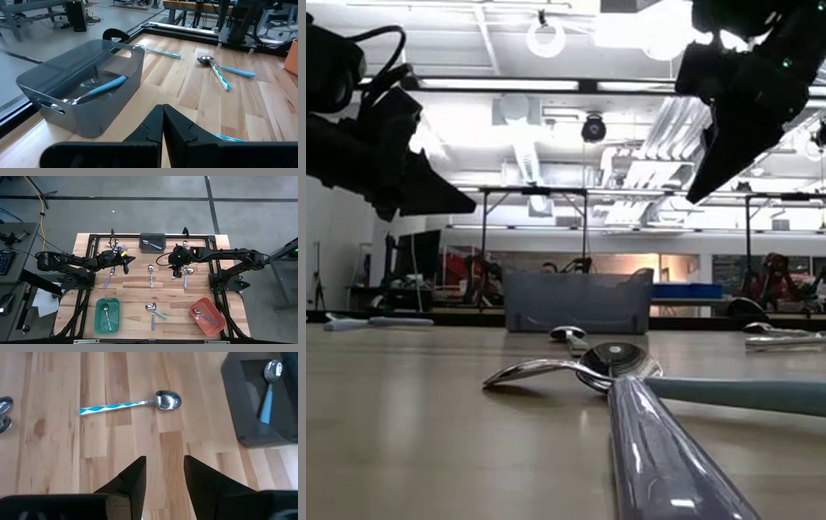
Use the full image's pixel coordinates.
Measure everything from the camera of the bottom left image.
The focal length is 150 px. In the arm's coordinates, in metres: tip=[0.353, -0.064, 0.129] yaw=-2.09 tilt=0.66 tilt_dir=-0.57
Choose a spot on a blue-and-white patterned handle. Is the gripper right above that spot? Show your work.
Blue-and-white patterned handle: pixel (128, 404)
Going straight down, the gripper lands at: (155, 473)
Offset right in the image ~ -0.047 m
Offset up in the image ~ 0.112 m
Image right, in the arm's axes = (cos(yaw), sin(yaw)) = (cos(-2.09), sin(-2.09)) = (-0.496, -0.868)
Image up, in the arm's axes = (-sin(yaw), cos(yaw)) = (0.868, -0.496)
Move = offset right * image right + offset up * image up = -0.047 * (-0.496, -0.868) + 0.112 * (0.868, -0.496) = (0.121, -0.015) m
Goal = tip + move = (0.353, -0.064) + (0.121, -0.015) = (0.474, -0.079) m
Distance to move = sqrt(0.121**2 + (-0.015)**2) = 0.122 m
Lined up (within 0.02 m)? 0.122 >= 0.02, so no
